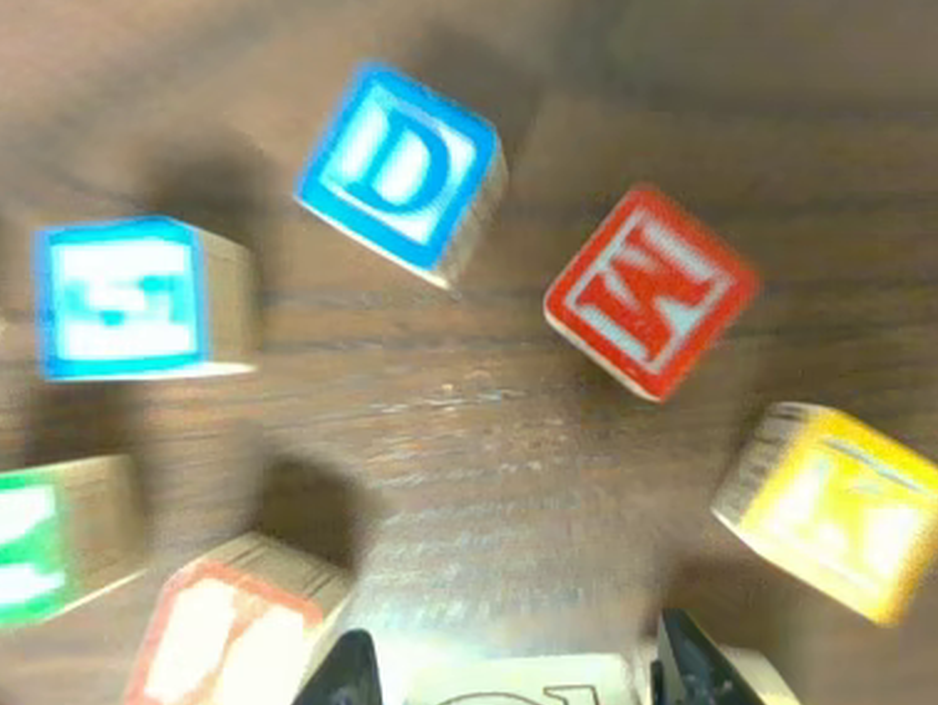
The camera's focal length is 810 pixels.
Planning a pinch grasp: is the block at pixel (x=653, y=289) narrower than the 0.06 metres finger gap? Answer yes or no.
Yes
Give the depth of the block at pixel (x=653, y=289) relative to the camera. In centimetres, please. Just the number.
15.4
